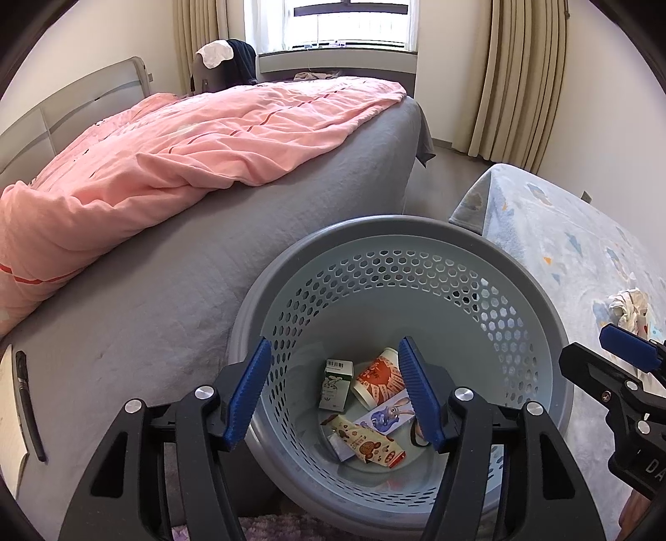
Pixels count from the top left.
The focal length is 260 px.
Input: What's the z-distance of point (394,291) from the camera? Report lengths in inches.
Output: Approx. 11.8 in.
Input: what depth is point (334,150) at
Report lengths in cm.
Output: Approx. 33.9 cm.
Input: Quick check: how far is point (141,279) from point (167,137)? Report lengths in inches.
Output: Approx. 9.6 in.
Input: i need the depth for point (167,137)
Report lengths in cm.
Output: Approx. 26.7 cm.
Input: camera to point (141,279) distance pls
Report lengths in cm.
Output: Approx. 17.0 cm.
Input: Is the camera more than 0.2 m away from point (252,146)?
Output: Yes.
